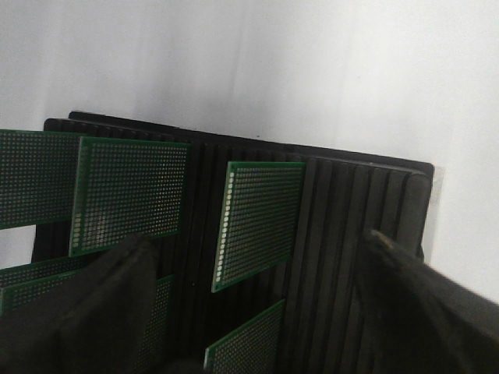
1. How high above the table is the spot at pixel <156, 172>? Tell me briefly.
Its height is 0.056 metres.
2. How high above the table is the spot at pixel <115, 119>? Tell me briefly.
It's 0.000 metres up.
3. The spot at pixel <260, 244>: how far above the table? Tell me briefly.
It's 0.067 metres up.
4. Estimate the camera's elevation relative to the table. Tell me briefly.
The camera is at 0.265 metres.
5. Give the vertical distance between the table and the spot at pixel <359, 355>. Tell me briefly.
Its height is 0.027 metres.
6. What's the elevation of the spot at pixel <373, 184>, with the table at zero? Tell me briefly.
Its height is 0.035 metres.
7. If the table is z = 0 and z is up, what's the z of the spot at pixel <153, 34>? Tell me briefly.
It's 0.000 metres up.
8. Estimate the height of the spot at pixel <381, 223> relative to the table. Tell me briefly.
It's 0.033 metres up.
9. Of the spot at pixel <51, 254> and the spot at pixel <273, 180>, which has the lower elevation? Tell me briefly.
It's the spot at pixel <51, 254>.
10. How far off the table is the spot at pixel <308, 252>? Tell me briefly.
Its height is 0.029 metres.
